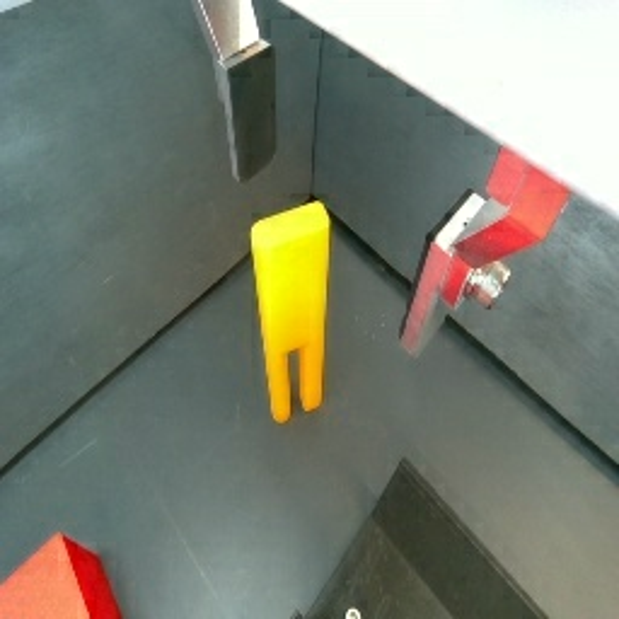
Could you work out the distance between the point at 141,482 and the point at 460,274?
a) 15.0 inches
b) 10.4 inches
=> b
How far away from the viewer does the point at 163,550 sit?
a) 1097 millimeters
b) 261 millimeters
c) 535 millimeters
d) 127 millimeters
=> b
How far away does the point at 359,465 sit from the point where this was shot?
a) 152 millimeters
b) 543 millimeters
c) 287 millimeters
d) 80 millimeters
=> c
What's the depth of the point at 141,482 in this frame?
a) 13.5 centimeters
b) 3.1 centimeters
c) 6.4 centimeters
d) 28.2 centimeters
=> d
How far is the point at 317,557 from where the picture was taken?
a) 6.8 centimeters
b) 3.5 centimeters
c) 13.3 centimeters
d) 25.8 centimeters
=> d
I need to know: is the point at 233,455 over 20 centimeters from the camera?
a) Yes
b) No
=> a
